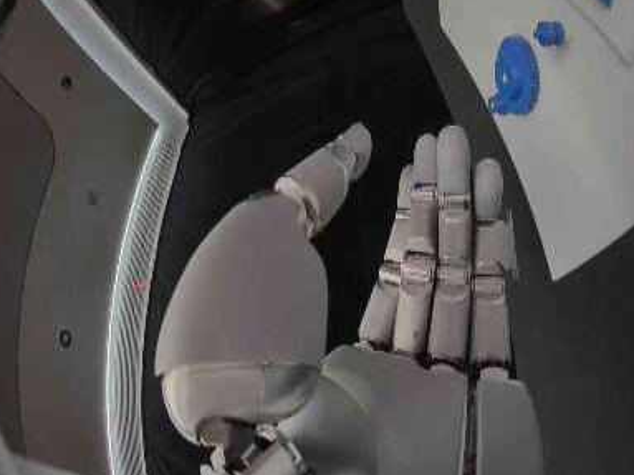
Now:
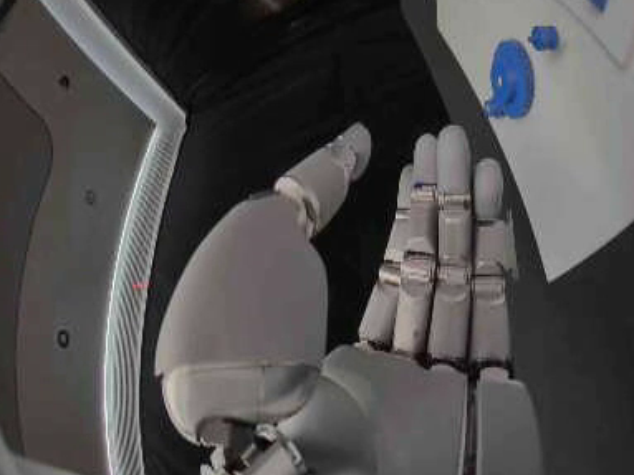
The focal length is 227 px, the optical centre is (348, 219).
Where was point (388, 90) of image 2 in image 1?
[389, 89]
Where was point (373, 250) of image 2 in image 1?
[373, 250]
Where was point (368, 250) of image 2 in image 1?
[368, 250]
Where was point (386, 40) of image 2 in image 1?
[387, 40]
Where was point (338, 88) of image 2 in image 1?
[339, 88]
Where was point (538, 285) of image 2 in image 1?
[540, 284]
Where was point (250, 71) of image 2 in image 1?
[252, 72]
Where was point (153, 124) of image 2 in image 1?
[155, 125]
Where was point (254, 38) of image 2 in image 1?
[255, 38]
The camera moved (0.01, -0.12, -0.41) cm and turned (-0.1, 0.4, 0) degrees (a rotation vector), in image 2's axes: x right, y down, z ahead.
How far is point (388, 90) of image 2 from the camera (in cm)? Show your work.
Match in image 1: (389, 89)
Lens distortion: too large to triangulate
Estimated depth ≈ 98.7 cm
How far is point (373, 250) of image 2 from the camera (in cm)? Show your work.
Match in image 1: (373, 250)
Lens distortion: small
Corrected for the turn = (373, 250) rotated by (0.1, -0.4, 0) degrees = (371, 250)
Parallax in x = 371 - 373 = -2 px, too small to triangulate
Estimated depth ≈ 80.2 cm
